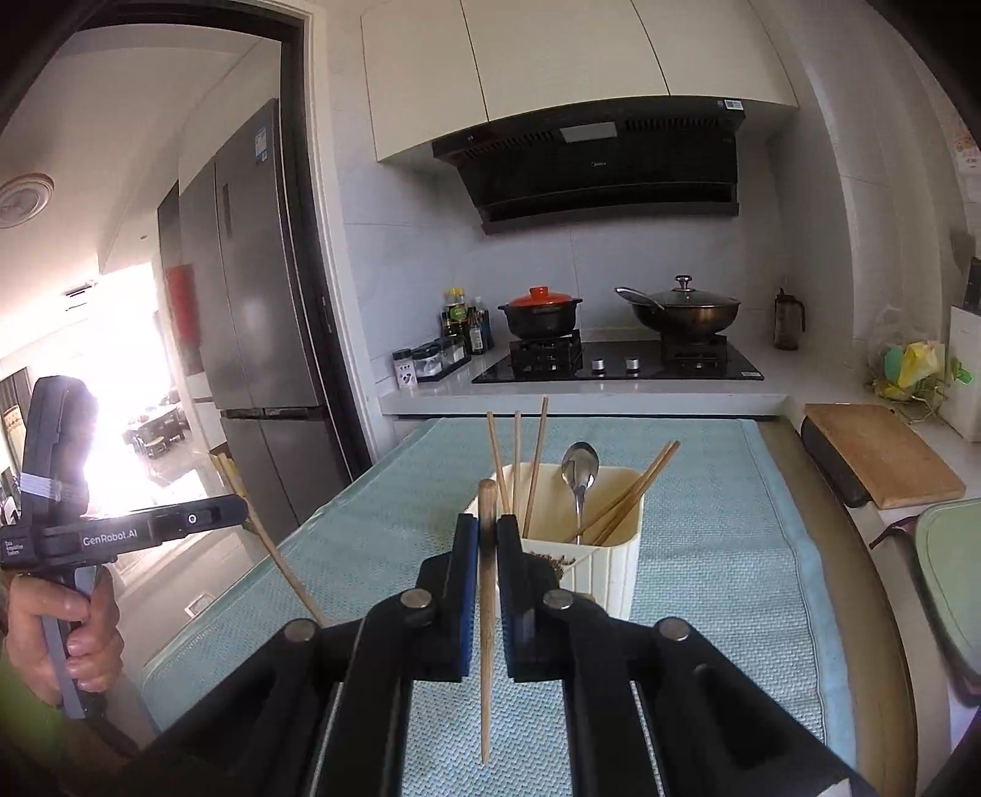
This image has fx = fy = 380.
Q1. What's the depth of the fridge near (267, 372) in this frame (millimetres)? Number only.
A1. 1119

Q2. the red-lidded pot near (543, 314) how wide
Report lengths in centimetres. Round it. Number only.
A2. 20

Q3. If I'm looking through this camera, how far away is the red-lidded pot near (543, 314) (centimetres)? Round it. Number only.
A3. 100

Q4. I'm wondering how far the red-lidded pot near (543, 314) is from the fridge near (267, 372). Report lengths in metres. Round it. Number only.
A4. 0.91

